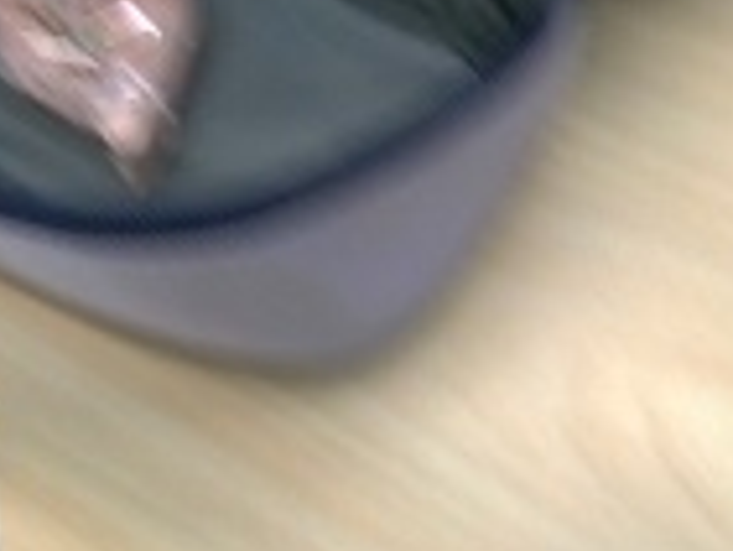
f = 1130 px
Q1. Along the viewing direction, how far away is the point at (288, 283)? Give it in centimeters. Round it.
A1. 17 cm

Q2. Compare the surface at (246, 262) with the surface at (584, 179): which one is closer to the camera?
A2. the surface at (246, 262)

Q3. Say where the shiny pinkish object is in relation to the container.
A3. The shiny pinkish object is inside the container with the dark blue rim.

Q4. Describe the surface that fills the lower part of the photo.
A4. It is a light, beige surface with a grain like pale wood.

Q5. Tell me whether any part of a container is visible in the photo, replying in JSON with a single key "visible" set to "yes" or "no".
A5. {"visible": "yes"}

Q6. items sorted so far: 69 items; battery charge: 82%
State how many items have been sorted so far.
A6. So far, 69 items have been sorted.

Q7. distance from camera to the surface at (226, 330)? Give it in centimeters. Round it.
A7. 18 cm

